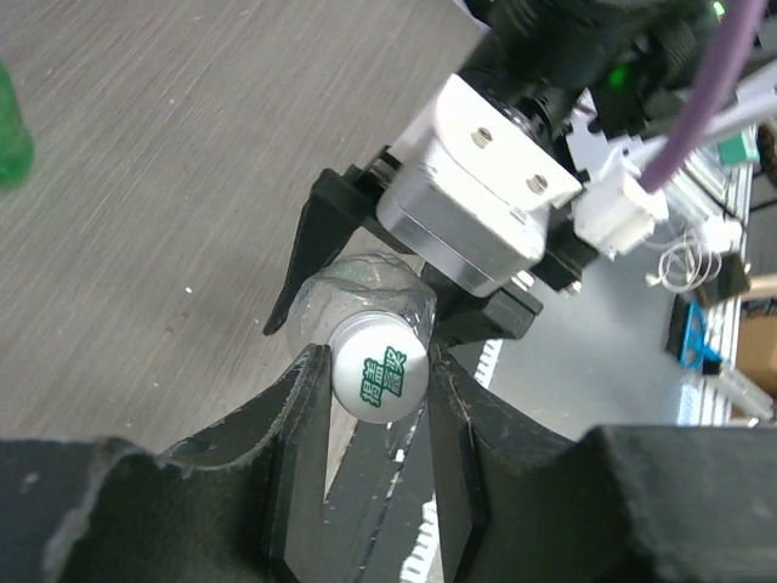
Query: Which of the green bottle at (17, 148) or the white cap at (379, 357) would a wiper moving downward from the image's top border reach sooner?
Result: The green bottle.
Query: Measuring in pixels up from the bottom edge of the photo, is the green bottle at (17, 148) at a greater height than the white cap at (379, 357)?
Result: Yes.
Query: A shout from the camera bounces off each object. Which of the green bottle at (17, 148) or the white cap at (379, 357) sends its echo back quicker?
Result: The white cap.
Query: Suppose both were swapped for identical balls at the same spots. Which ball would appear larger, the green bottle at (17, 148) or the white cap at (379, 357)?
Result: The white cap.
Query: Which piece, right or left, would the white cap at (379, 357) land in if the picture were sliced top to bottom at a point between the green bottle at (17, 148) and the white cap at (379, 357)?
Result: Right.
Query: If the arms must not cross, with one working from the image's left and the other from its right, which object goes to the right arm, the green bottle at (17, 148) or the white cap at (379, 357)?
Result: The white cap.
